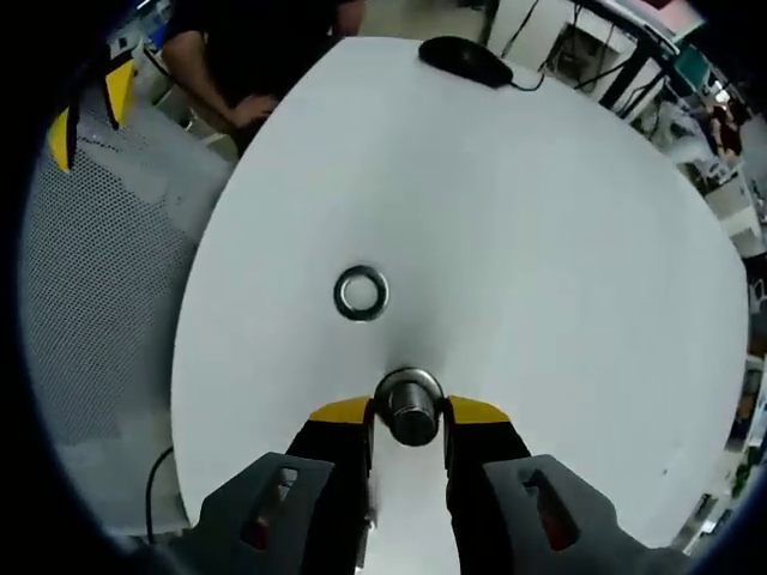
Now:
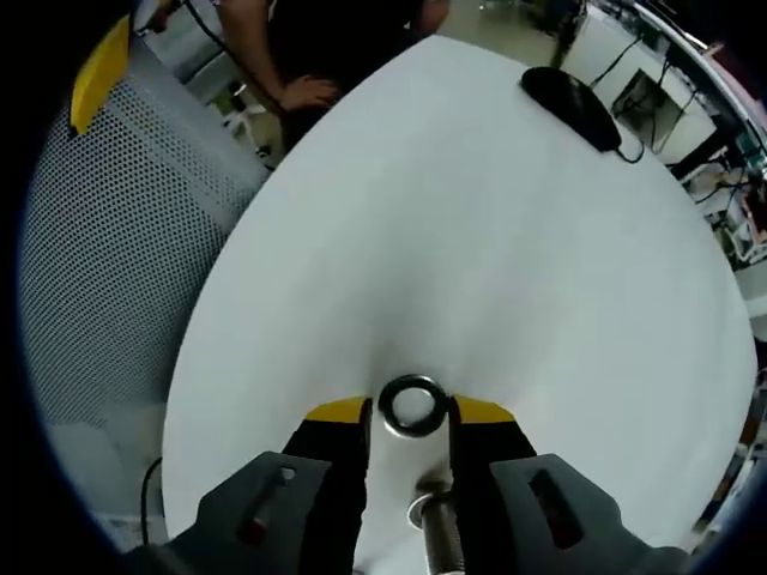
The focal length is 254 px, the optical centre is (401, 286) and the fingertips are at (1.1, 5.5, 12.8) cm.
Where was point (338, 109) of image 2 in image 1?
[271, 124]
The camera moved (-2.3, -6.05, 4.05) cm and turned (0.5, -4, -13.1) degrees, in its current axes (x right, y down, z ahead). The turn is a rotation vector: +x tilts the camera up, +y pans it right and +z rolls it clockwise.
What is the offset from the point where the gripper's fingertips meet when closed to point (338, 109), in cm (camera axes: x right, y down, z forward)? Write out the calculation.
Same point in image 1: (271, 124)
Lens distortion: too large to triangulate
Estimated depth ≈ 16.2 cm
Right of the camera ≈ -5.0 cm
Down from the camera ≈ -14.1 cm
Offset = (right, down, depth) - fingertips = (-5.0, -14.1, 16.2) - (1.1, 5.5, 12.8) = (-6.1, -19.6, 3.4) cm
If I closed now, would that point be between the fingertips? no
